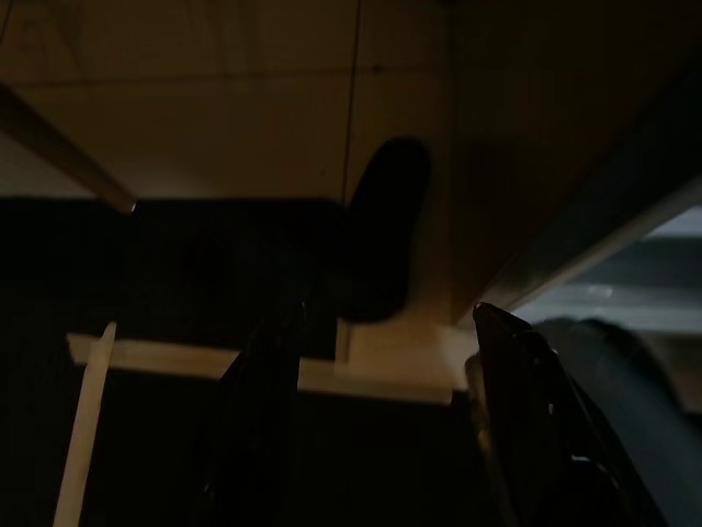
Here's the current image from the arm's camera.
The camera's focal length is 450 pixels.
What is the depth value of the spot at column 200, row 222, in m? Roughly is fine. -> about 0.56 m
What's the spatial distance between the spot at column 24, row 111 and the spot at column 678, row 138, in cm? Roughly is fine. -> about 52 cm
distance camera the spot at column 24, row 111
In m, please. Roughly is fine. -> about 0.42 m
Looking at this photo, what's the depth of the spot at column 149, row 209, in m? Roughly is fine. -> about 0.58 m
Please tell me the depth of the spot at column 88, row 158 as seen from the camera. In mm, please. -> about 506 mm
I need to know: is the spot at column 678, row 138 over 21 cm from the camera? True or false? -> false
